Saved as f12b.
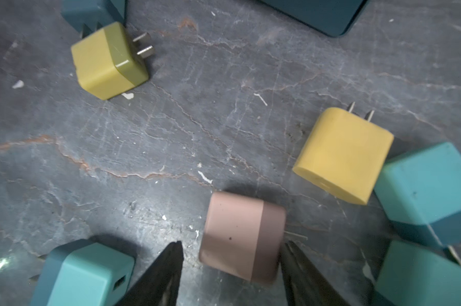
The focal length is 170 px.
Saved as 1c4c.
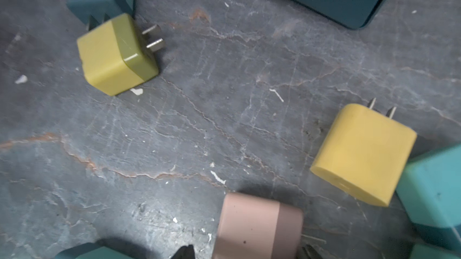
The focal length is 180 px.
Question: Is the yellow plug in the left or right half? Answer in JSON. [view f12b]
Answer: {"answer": "right"}

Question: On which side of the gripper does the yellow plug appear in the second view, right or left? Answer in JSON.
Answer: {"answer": "right"}

